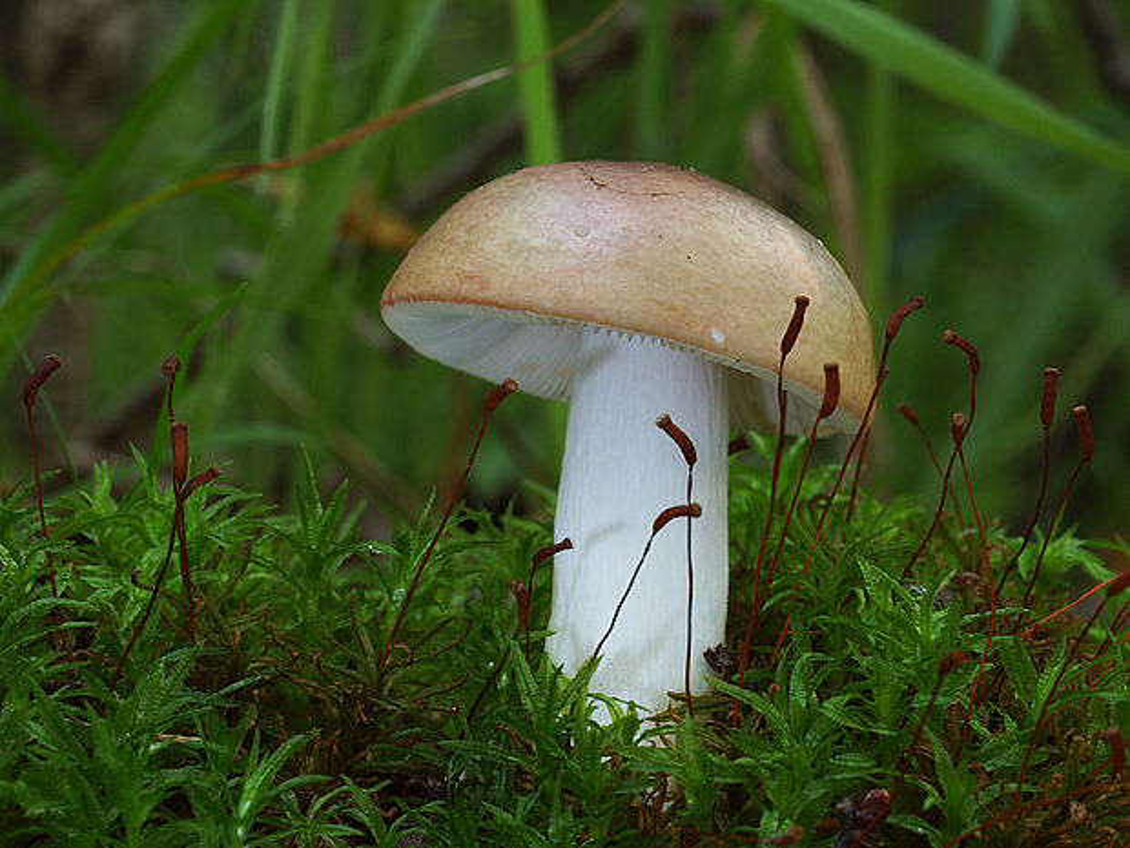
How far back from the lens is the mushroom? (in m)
roughly 0.152 metres

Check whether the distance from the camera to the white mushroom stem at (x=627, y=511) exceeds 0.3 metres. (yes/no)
no

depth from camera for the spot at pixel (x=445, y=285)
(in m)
roughly 0.139 metres

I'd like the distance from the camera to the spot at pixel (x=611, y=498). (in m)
roughly 0.151 metres

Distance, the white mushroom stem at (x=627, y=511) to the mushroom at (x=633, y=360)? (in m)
roughly 0.015 metres

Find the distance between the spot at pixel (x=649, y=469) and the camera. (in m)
roughly 0.151 metres

